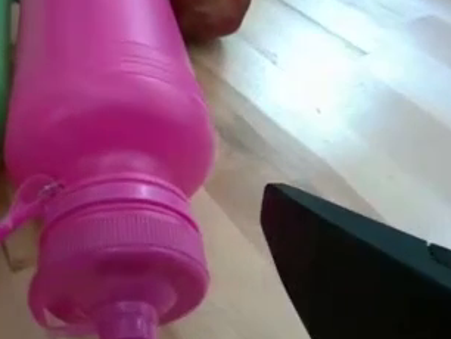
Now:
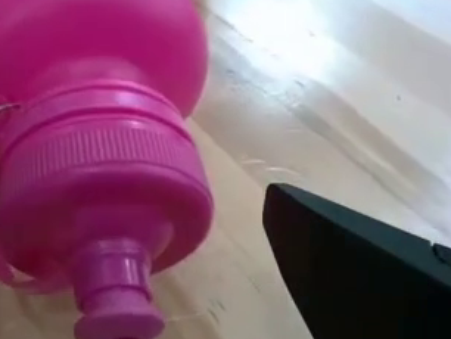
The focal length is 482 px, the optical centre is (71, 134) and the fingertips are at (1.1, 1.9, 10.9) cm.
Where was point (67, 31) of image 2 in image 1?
[99, 129]
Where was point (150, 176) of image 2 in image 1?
[160, 256]
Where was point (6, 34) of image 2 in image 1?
[52, 128]
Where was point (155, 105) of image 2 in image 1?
[167, 195]
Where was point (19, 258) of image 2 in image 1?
[55, 308]
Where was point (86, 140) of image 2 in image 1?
[112, 225]
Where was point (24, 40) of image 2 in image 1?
[64, 134]
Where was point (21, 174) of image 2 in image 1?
[61, 246]
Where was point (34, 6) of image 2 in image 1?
[74, 108]
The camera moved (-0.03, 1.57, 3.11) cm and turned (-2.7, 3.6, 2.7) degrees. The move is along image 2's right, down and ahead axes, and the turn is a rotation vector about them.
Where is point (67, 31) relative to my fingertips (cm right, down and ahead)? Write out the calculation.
Same point in image 1: (99, 129)
Lens distortion: small
Without the rotation = (99, 129) rotated by (2.7, -3.6, -2.7) degrees = (68, 106)
Disparity in y = 106 - 31 = 75 px
Pixels from centre = 106 - 134 = -28 px
Depth = (focal length * move down - pixels from centre * move ahead) / disparity = (482 * 1.57 - (-28) * 3.11) / 75 = (756.74 - (-87.08)) / 75 = 843.82 / 75 = 11.3 cm
Right of the camera = (x - centre x) * depth / focal length = (67 - 71) * 11.3 / 482 = -0.1 cm
Down from the camera = (y - centre y) * depth / focal length = (31 - 134) * 11.3 / 482 = -2.4 cm
Offset = (right, down, depth) - fingertips = (-0.1, -2.4, 11.3) - (1.1, 1.9, 10.9) = (-1.2, -4.3, 0.4) cm
Between the fingers? no
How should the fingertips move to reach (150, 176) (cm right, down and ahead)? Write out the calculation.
Same point in image 1: (160, 256)
Lens distortion: small
Without the rotation = (160, 256) rotated by (2.7, -3.6, -2.7) degrees = (133, 228)
Disparity in y = 228 - 176 = 52 px
Pixels from centre = 228 - 134 = 94 px
Depth = (focal length * move down - pixels from centre * move ahead) / disparity = (482 * 1.57 - 94 * 3.11) / 52 = (756.74 - 292.34) / 52 = 464.4 / 52 = 8.9 cm
Right of the camera = (x - centre x) * depth / focal length = (150 - 71) * 8.9 / 482 = 1.5 cm
Down from the camera = (y - centre y) * depth / focal length = (176 - 134) * 8.9 / 482 = 0.8 cm
Offset = (right, down, depth) - fingertips = (1.5, 0.8, 8.9) - (1.1, 1.9, 10.9) = (0.4, -1.1, -2.0) cm
Between the fingers? maybe
